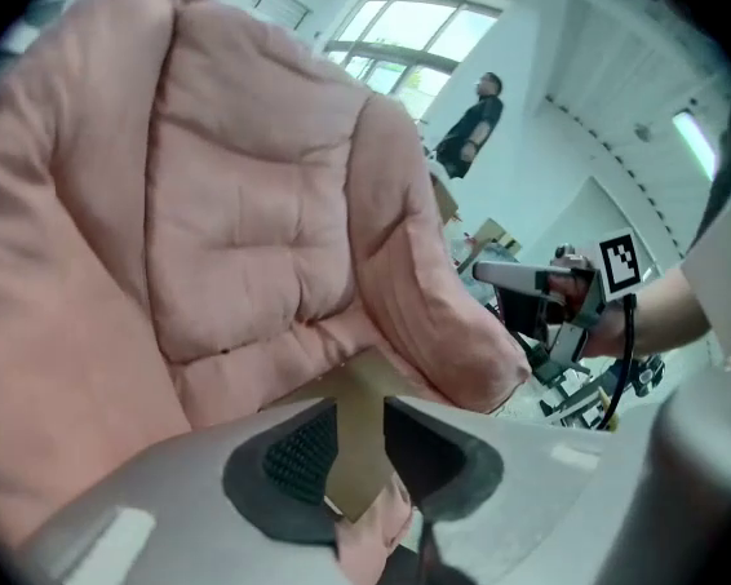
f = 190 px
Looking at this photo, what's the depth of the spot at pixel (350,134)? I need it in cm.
About 34.2 cm.
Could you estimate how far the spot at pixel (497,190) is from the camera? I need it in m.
2.242 m, roughly.
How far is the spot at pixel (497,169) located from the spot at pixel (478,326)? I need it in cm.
It comes to 300.8 cm.
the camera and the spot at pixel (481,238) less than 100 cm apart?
No
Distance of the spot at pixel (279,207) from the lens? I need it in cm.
28.3 cm from the camera.
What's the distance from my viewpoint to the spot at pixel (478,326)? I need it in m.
Close to 0.323 m.
